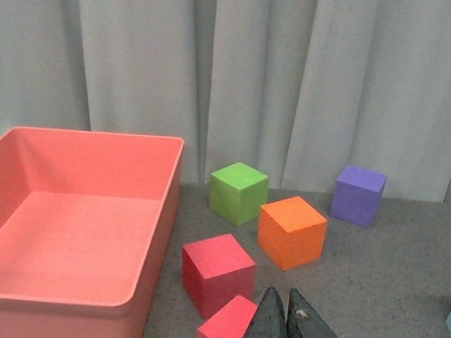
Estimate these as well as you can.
the nicked block at (239, 187) z distance from camera (centimetres):
59.9
width across the nicked block at (239, 187) (centimetres):
8.1
